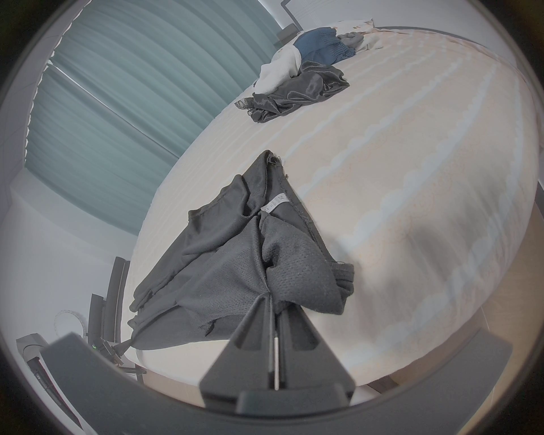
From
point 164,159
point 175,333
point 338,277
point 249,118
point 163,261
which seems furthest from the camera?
point 164,159

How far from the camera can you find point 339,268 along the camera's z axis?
0.312ft

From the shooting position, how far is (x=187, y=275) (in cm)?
20.8

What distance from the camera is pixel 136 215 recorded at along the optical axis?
1.691m

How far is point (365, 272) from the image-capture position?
0.091 metres

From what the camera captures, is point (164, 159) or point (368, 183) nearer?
point (368, 183)

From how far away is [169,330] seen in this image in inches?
7.07

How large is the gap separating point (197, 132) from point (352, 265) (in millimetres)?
1751

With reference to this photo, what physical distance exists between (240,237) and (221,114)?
1084mm

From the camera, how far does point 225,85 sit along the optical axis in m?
1.067

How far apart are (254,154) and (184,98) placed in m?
1.504

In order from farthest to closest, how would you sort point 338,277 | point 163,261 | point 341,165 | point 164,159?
point 164,159 → point 163,261 → point 341,165 → point 338,277

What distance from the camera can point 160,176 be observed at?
1487 millimetres

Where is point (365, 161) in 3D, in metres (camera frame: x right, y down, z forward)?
(0.094, -0.057, 0.126)

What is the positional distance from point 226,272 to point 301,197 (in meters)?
0.107

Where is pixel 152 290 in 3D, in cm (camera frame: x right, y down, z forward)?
(-29.0, 17.6, 27.3)

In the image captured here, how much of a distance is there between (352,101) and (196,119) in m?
1.593

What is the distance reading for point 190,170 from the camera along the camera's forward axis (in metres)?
0.556

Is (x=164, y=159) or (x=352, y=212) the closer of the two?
(x=352, y=212)

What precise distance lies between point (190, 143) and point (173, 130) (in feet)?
0.743

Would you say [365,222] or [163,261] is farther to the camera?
[163,261]

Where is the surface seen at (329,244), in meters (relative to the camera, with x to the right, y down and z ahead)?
(0.048, 0.022, 0.116)

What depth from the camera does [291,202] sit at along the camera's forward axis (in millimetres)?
154
